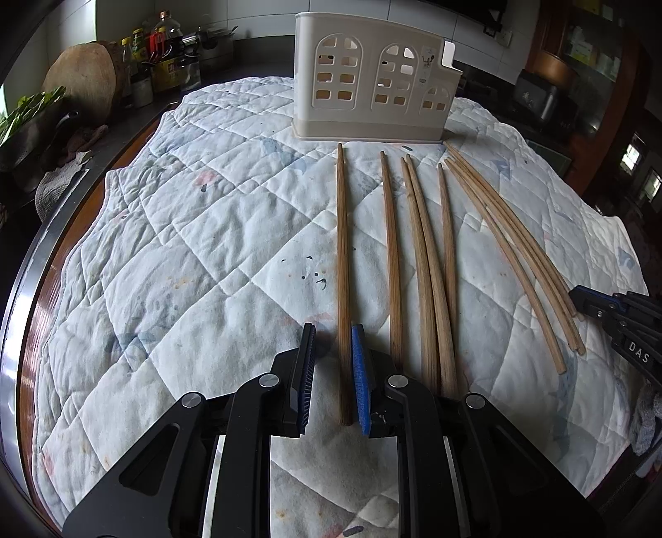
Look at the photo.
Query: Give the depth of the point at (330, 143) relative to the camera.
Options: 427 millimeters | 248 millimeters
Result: 248 millimeters
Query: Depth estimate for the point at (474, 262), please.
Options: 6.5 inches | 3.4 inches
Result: 6.5 inches
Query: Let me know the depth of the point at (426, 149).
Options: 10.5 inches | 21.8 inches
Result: 10.5 inches
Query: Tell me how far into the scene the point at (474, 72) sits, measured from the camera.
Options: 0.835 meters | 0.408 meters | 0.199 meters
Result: 0.835 meters
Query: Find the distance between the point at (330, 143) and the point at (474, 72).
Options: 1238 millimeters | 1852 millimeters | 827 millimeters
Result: 1238 millimeters
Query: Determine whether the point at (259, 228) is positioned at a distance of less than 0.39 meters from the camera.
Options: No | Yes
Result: Yes
